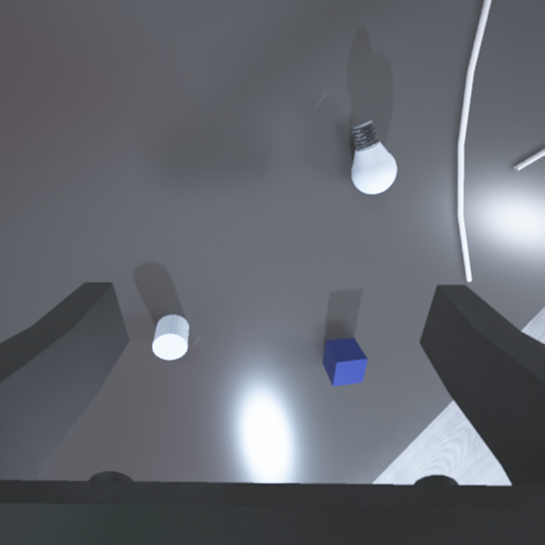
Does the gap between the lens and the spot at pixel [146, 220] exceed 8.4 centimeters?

yes

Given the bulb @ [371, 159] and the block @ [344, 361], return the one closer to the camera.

bulb

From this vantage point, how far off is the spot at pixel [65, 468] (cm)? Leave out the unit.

28.4

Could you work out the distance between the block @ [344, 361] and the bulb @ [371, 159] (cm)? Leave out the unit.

15.3

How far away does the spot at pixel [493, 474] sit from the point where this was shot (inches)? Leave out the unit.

23.0

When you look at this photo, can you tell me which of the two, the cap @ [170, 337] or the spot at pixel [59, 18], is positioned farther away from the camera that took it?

cap @ [170, 337]

